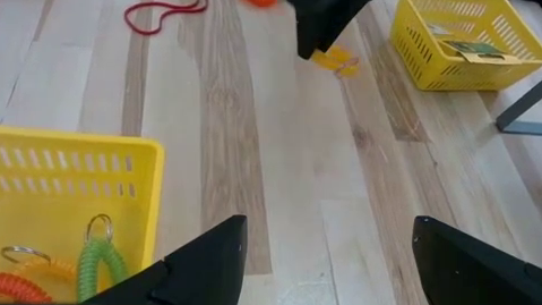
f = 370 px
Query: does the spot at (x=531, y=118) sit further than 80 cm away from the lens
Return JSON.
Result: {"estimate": false}
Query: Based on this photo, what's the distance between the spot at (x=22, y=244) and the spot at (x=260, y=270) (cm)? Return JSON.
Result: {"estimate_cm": 14.3}
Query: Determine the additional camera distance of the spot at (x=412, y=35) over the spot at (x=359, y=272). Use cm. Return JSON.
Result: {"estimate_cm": 11.9}
